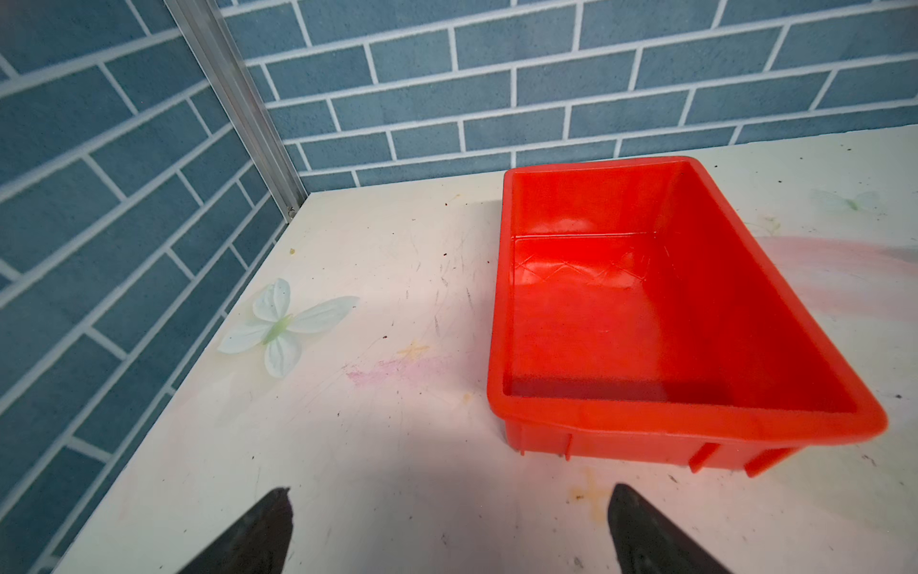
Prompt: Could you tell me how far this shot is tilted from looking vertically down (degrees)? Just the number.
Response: 47

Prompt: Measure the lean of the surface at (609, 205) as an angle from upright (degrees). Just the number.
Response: 0

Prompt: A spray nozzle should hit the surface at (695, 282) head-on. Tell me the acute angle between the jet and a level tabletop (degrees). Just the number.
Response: 3

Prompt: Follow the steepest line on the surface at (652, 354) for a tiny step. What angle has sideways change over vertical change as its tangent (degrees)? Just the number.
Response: 89

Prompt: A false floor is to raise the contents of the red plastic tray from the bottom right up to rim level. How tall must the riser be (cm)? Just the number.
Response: 5.8

